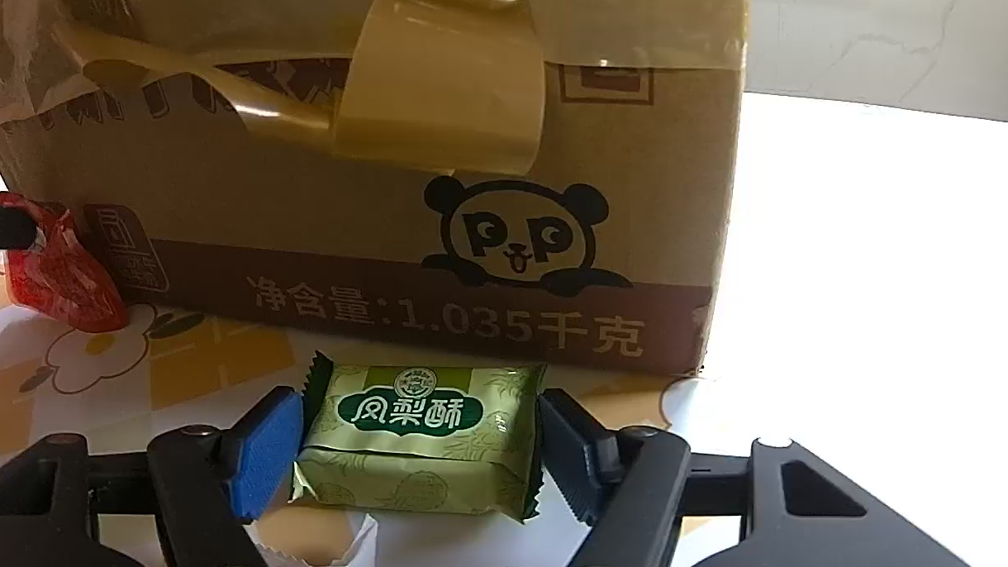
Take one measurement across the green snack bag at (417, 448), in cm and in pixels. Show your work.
True size ≈ 3.4 cm
Endpoints: (414, 511), (422, 366)
Size in the image = √((422 − 414)² + (511 − 366)²) = 145 px
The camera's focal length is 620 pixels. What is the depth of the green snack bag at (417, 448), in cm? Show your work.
Depth = focal length × true size / size in the image = 620 × 3.4 / 145 = 14.5 cm
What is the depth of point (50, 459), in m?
0.077
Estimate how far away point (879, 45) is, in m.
1.079
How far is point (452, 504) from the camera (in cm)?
13.2
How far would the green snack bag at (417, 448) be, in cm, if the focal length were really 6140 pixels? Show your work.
Depth = focal length × true size / size in the image = 6140 × 3.4 / 145 = 144.0 cm
